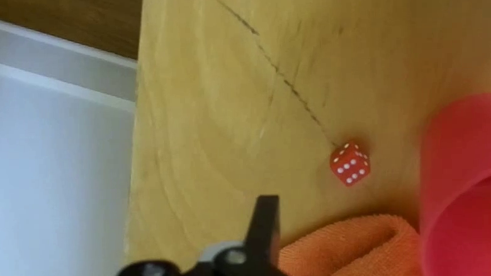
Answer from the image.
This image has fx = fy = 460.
Q: Tell me: the red die at (x=350, y=164) or the pink cup at (x=486, y=132), which is nearer the camera?
A: I'd say the pink cup.
Q: Would you mind estimating how wide the red die at (x=350, y=164) is (m)?
A: It measures about 0.019m.
Q: How distant is the red die at (x=350, y=164) from the pink cup at (x=486, y=132) (m)?
A: Looks like 0.073m.
